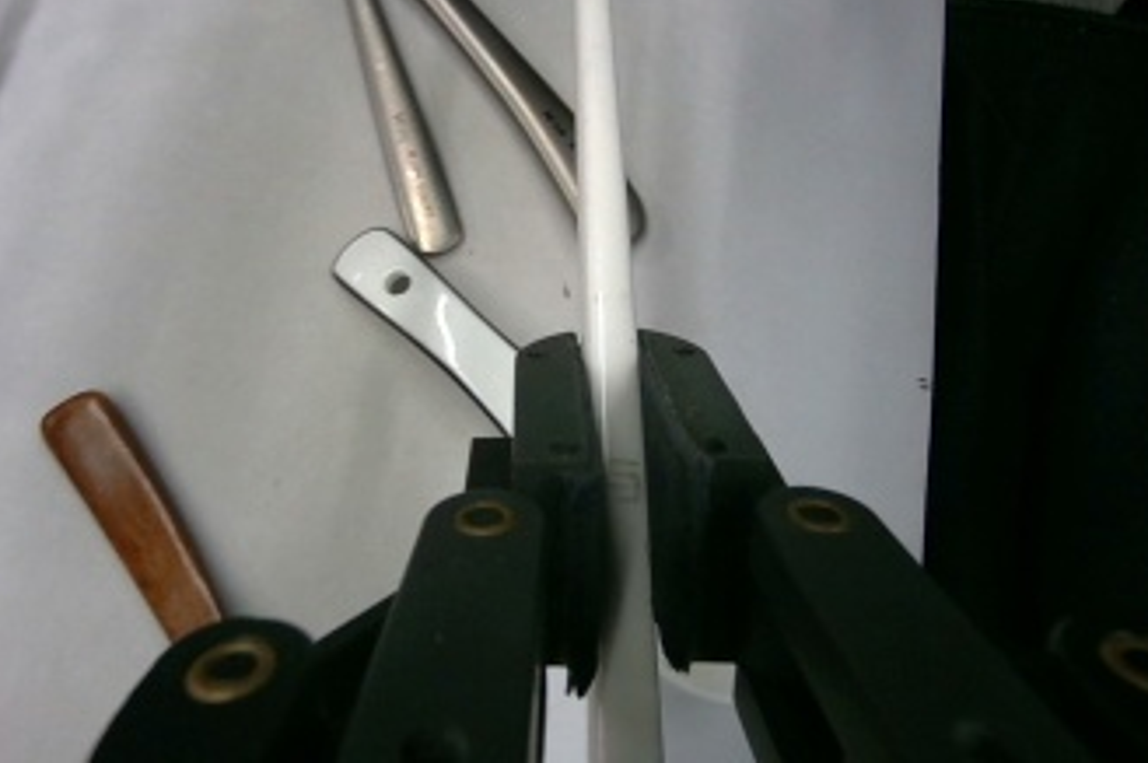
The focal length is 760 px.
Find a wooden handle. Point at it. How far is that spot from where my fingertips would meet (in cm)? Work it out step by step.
Where the fingertips would meet: at (606, 394), depth ≈ 11.4 cm
Wooden handle: at (85, 428), depth ≈ 16.4 cm
Ahead = object depth - fingertip depth = 16.4 - 11.4 = 5.0 cm
Right of the fingertips ≈ -10.9 cm
Down from the fingertips ≈ 1.1 cm
Total distance = √(ahead² + right² + down²) = √(5.0² + (-10.9)² + 1.1²) = 12.0 cm
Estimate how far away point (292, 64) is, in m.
0.199
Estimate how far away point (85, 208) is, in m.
0.186
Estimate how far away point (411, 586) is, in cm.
6.3
